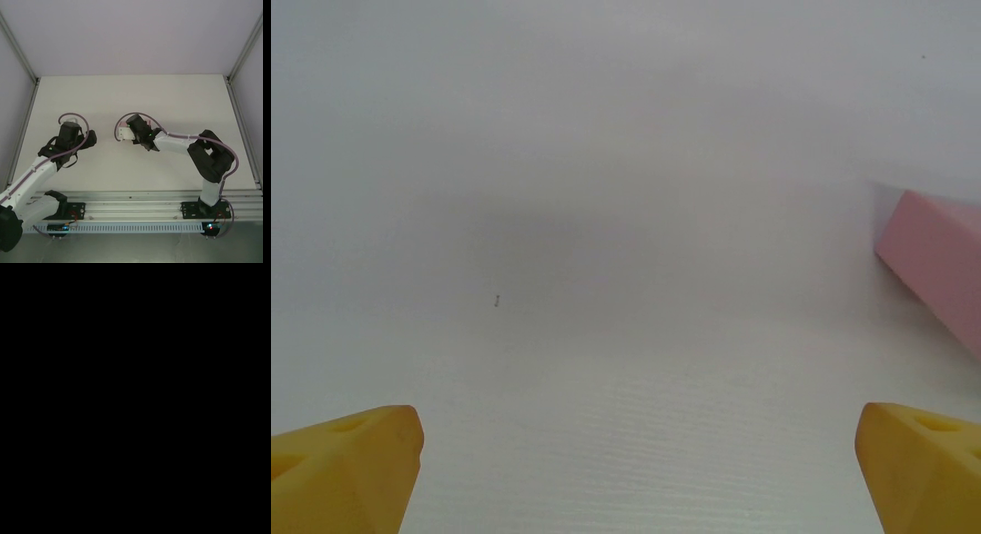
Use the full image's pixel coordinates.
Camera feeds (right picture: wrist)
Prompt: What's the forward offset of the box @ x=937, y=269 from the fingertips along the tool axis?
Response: 0.132 metres

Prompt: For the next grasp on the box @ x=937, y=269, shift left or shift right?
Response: right

